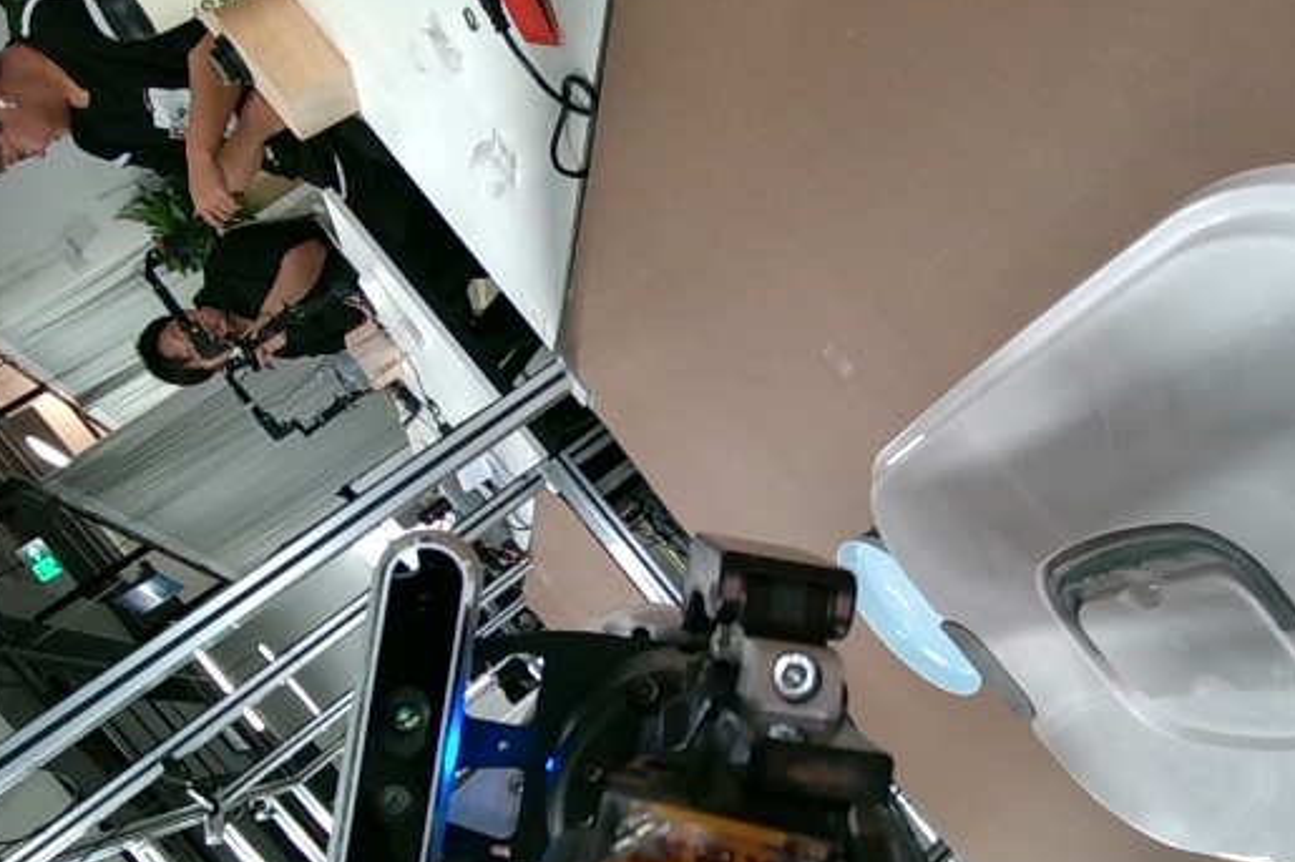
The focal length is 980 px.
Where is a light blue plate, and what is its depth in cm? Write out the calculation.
Location: (896, 611)
Opposite edges: (842, 545), (965, 694)
Span in pixels = sqrt((965 - 842)^2 + (694 - 545)^2) = 193 px
Physical span: about 18.3 cm
Distance from the camera = focal length * physical span / span in pixels = 980 * 18.3 / 193 = 92.9 cm
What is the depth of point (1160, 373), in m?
0.270
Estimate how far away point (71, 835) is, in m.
1.626
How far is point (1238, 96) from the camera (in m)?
0.364
